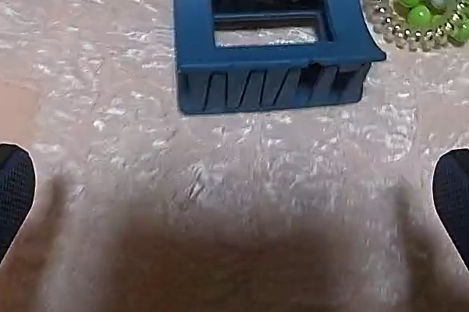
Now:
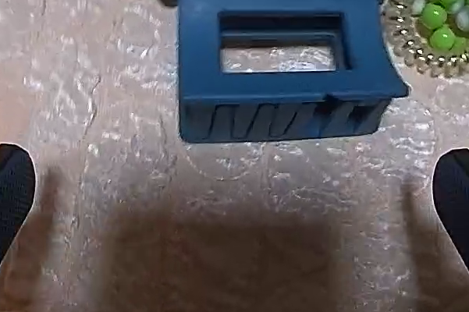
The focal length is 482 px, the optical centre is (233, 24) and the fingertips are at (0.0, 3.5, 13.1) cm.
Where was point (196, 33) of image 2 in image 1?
[190, 12]
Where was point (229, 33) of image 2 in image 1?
[221, 16]
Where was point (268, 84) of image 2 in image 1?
[257, 54]
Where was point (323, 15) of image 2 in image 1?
out of view
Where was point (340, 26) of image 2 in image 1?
[322, 4]
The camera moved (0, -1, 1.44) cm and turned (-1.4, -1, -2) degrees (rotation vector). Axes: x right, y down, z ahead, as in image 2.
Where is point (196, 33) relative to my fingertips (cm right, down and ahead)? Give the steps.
In image 1: (190, 12)
Lens distortion: small
Without the rotation = (190, 12) rotated by (1.4, 1, 2) degrees = (199, -1)
Shift in y = -1 − 33 = -34 px
Pixels from centre = -1 − 24 = -25 px
Depth = (focal length × move down − pixels from centre × move ahead) ÷ shift = (482 × (-1) − (-25) × 1.44) ÷ (-34) = (-482 − (-36)) ÷ (-34) = -446 ÷ (-34) = 13.1 cm
Right of the camera = (x − centre x) × depth ÷ focal length = (196 − 233) × 13.1 ÷ 482 = -1.0 cm
Down from the camera = (y − centre y) × depth ÷ focal length = (33 − 24) × 13.1 ÷ 482 = 0.2 cm
Offset = (right, down, depth) − fingertips = (-1.0, 0.2, 13.1) − (0.0, 3.5, 13.1) = (-1.0, -3.3, 0.0) cm
Between the fingers? no
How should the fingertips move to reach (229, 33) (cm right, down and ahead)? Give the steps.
In image 1: (221, 16)
Lens distortion: small
Without the rotation = (221, 16) rotated by (1.4, 1, 2) degrees = (230, 4)
Shift in y = 4 − 33 = -29 px
Pixels from centre = 4 − 24 = -20 px
Depth = (focal length × move down − pixels from centre × move ahead) ÷ shift = (482 × (-1) − (-20) × 1.44) ÷ (-29) = (-482 − (-28.8)) ÷ (-29) = -453.2 ÷ (-29) = 15.6 cm
Right of the camera = (x − centre x) × depth ÷ focal length = (229 − 233) × 15.6 ÷ 482 = -0.1 cm
Down from the camera = (y − centre y) × depth ÷ focal length = (33 − 24) × 15.6 ÷ 482 = 0.3 cm
Offset = (right, down, depth) − fingertips = (-0.1, 0.3, 15.6) − (0.0, 3.5, 13.1) = (-0.1, -3.2, 2.5) cm
Between the fingers? no
